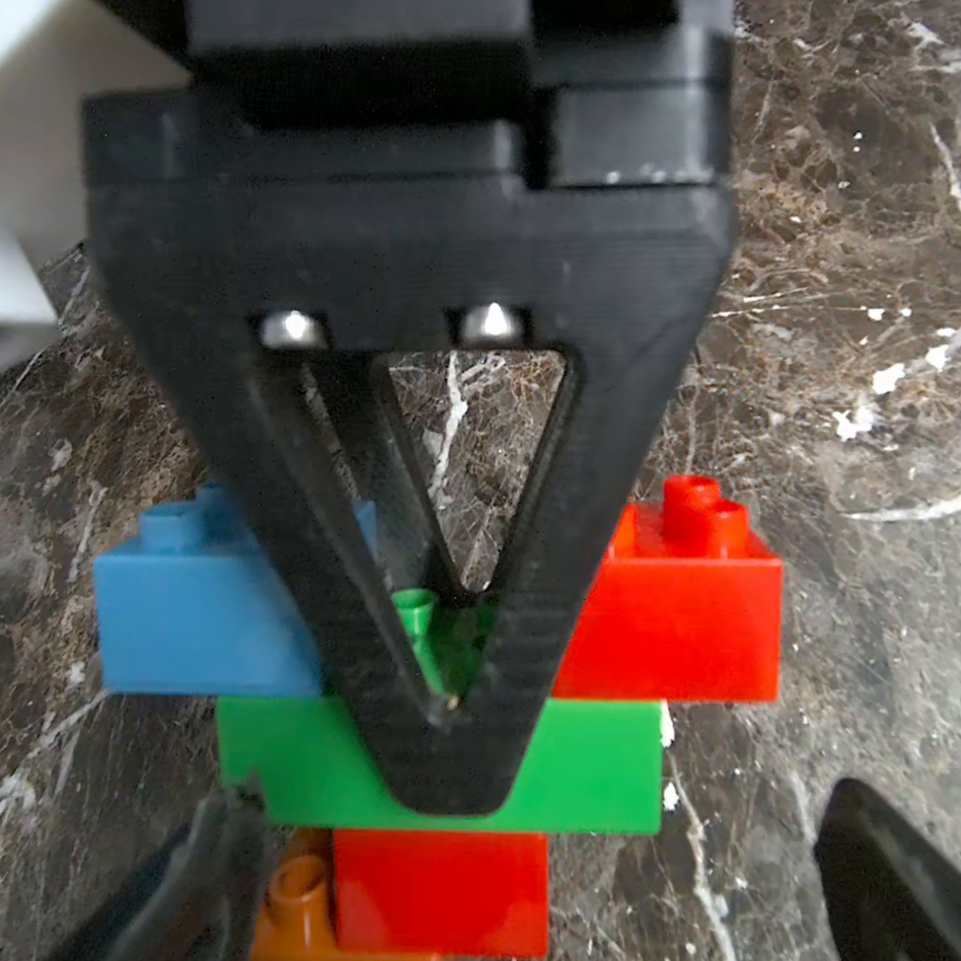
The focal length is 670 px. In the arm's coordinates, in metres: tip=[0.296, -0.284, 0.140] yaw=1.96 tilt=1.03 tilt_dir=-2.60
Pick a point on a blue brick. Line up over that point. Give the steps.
Blue brick: pixel (201, 626)
Spot straight below the gripper: (531, 809)
Offset right in the picture ≈ -0.040 m
Offset up in the picture ≈ 0.021 m
Picture right, in the arm's axes = (cos(yaw), sin(yaw)) = (cos(1.96), sin(1.96)) = (-0.379, 0.925)
Picture up, in the arm's axes = (-sin(yaw), cos(yaw)) = (-0.925, -0.379)
Move = offset right * picture right + offset up * picture up = -0.040 * (-0.379, 0.925) + 0.021 * (-0.925, -0.379) = (-0.004, -0.045) m
Goal = tip + move = (0.296, -0.284) + (-0.004, -0.045) = (0.292, -0.329) m
Length of the move = sqrt((-0.004)^2 + (-0.045)^2) = 0.045 m
Lined up already (within 0.02 m)? 0.045 >= 0.02, so no
